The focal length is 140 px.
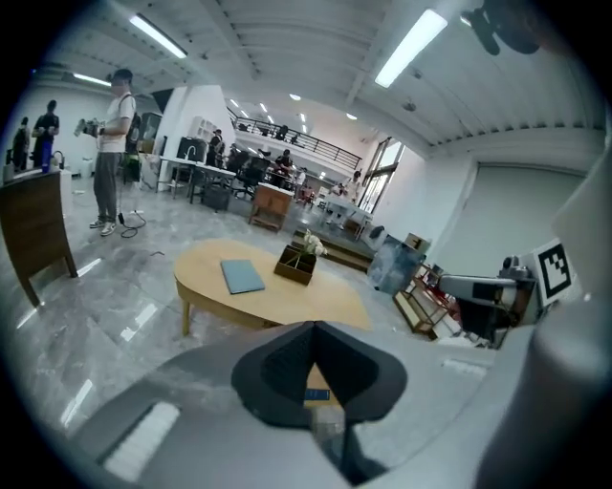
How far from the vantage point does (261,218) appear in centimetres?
257.0

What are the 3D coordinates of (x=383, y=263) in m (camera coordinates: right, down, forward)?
(1.091, 0.205, 2.009)

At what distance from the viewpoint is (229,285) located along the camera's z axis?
0.517 meters

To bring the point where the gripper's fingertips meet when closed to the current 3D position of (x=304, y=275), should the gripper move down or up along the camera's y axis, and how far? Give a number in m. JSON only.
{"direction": "down", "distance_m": 0.079}

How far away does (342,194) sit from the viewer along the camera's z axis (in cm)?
354.2

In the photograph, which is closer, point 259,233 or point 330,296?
point 330,296

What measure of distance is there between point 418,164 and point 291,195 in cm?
277.7

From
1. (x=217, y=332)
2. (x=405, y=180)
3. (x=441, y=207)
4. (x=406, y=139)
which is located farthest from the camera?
(x=405, y=180)

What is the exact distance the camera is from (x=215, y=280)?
52.1 centimetres

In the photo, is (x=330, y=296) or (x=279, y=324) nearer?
(x=279, y=324)

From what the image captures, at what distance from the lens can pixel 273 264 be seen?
800mm

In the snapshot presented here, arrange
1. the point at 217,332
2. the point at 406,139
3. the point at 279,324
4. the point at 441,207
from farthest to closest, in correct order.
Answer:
the point at 406,139, the point at 441,207, the point at 217,332, the point at 279,324

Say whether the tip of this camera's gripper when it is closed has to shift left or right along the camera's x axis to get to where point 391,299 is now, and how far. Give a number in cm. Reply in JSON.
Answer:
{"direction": "right", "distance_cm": 115.2}

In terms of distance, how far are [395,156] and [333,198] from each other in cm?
261.7

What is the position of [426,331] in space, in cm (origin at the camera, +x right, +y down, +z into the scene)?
(140.6, 100.0, 132.2)

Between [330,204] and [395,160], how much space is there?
8.108 feet

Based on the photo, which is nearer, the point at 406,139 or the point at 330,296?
the point at 330,296

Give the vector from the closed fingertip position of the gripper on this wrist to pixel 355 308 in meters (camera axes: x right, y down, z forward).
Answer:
(0.225, 0.253, 0.595)

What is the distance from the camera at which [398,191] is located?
293.6 centimetres

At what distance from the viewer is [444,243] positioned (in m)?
1.656

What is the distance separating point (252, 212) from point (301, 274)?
6.782 ft

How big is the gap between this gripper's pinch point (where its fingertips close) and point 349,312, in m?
0.631

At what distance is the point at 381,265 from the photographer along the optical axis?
2052mm

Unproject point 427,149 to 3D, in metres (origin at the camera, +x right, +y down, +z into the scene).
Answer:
(2.277, -1.945, 2.004)

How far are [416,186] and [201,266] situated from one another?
3.447m

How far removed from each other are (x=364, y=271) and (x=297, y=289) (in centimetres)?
200.5

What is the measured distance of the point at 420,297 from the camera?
65.82 inches
